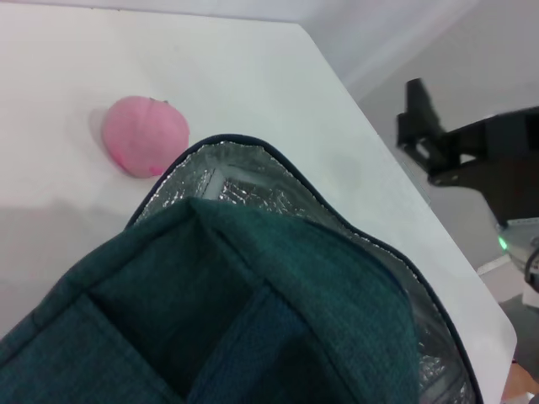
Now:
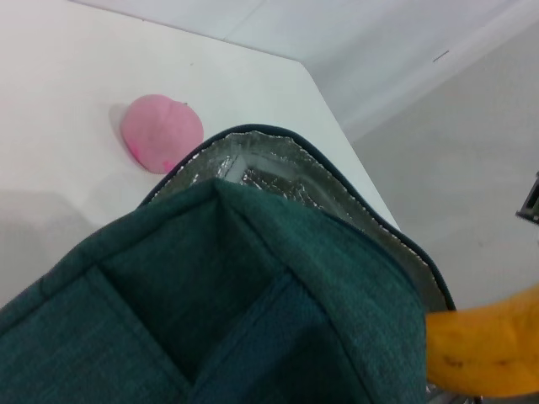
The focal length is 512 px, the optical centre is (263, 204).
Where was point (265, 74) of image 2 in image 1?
[257, 44]
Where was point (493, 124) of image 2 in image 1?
[510, 60]
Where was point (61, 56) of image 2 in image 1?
[31, 68]
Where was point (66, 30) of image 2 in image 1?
[35, 38]
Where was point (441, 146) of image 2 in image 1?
[457, 88]
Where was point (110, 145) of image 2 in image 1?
[92, 155]
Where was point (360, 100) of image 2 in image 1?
[365, 51]
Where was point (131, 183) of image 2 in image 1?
[117, 192]
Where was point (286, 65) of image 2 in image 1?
[280, 29]
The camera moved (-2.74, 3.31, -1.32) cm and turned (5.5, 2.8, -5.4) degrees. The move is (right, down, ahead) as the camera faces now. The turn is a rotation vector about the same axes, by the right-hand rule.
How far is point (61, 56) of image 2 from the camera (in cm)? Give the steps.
In image 1: (31, 68)
Lens distortion: small
Without the rotation = (31, 68) rotated by (-5.5, -2.8, 5.4) degrees = (18, 95)
Parallax in x = 18 − 61 = -43 px
Pixels from centre = 18 − 263 = -245 px
Depth = (focal length × move right − pixels from centre × move ahead) ÷ parallax = (512 × (-2.74) − (-245) × (-1.32)) ÷ (-43) = (-1402.88 − 323.4) ÷ (-43) = -1726.28 ÷ (-43) = 40.1 cm
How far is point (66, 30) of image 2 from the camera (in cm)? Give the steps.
In image 1: (35, 38)
Lens distortion: small
Without the rotation = (35, 38) rotated by (-5.5, -2.8, 5.4) degrees = (26, 66)
Parallax in x = 26 − 66 = -40 px
Pixels from centre = 26 − 263 = -237 px
Depth = (focal length × move right − pixels from centre × move ahead) ÷ parallax = (512 × (-2.74) − (-237) × (-1.32)) ÷ (-40) = (-1402.88 − 312.84) ÷ (-40) = -1715.72 ÷ (-40) = 42.9 cm
